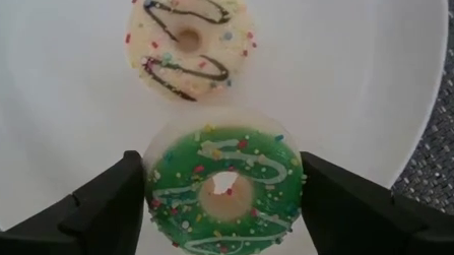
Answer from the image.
Prompt: Which one are the fingertips closer to: the green mini donut seen at (224,222) or the cream mini donut seen at (189,39)? Format: JSON
Response: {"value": "green mini donut"}

